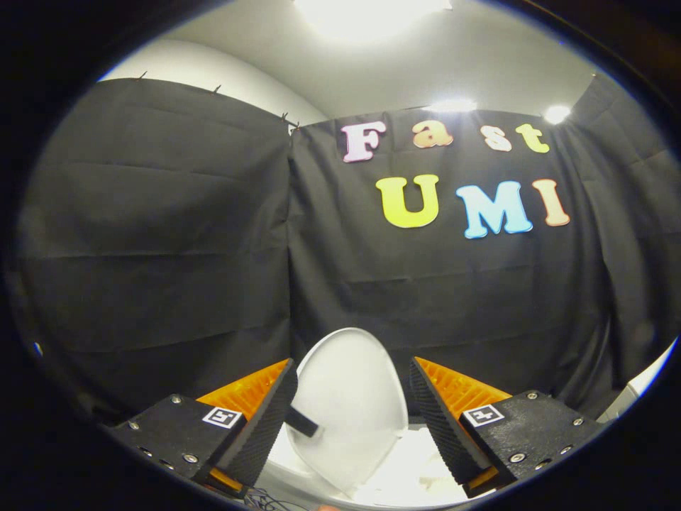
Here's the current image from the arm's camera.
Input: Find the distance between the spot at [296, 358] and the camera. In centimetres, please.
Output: 96.4 centimetres
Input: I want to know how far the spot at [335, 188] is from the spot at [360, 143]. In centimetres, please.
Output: 35.1 centimetres
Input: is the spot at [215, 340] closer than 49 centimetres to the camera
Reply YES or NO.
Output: NO
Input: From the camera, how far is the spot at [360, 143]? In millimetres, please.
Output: 1120 millimetres
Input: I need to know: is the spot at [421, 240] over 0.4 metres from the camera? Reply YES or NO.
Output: YES
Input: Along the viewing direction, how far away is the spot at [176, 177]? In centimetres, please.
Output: 63.6 centimetres
